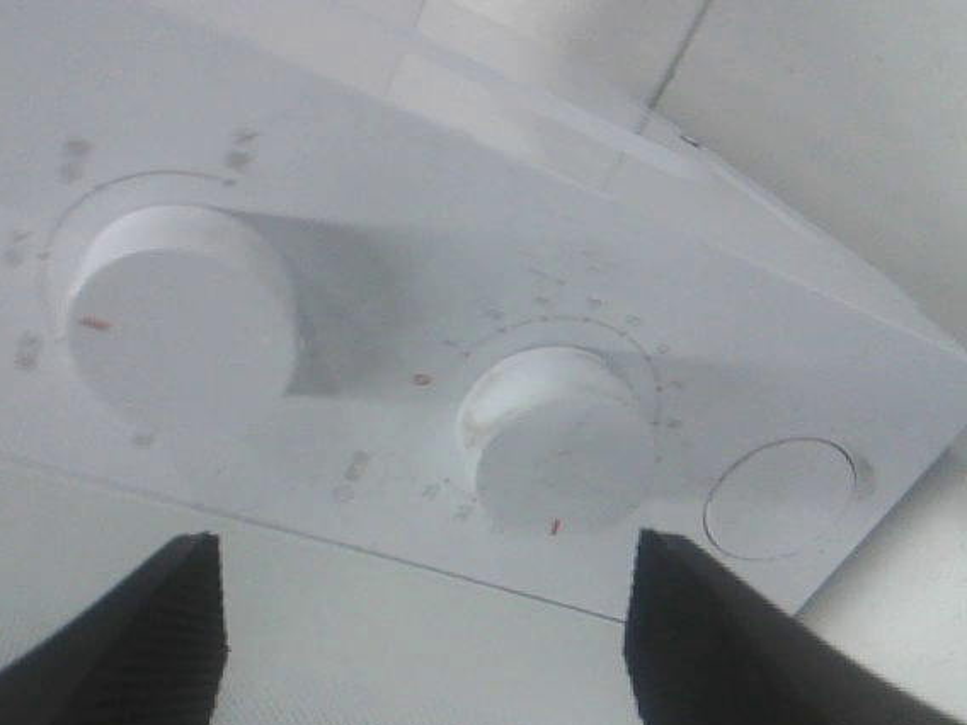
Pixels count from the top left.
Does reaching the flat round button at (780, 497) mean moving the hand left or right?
Right!

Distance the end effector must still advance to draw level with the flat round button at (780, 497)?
It's 6.4 centimeters.

